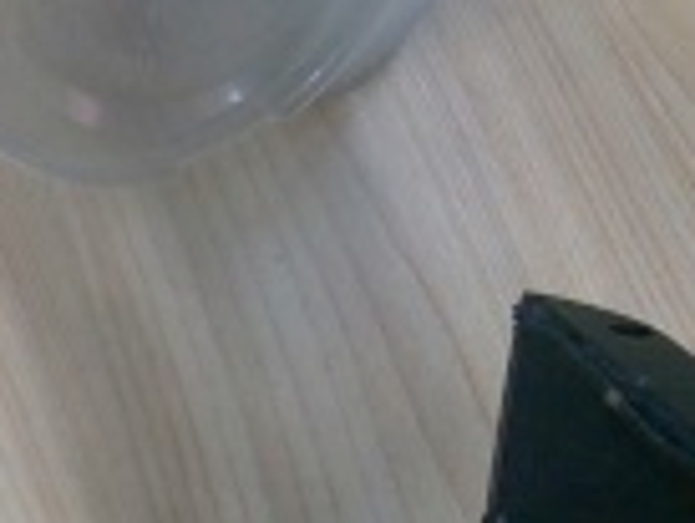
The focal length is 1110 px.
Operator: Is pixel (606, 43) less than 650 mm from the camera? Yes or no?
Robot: Yes
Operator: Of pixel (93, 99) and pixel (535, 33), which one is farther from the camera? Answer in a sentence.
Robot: Between pixel (535, 33) and pixel (93, 99), the greater distance from the camera belongs to pixel (535, 33).
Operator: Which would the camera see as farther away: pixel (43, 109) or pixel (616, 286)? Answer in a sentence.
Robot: Of the pair pixel (43, 109) and pixel (616, 286), the one farther out is pixel (616, 286).
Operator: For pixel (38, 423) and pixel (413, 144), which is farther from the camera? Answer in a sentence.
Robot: Comparing how far pixel (38, 423) and pixel (413, 144) are from the camera, the farther is pixel (413, 144).
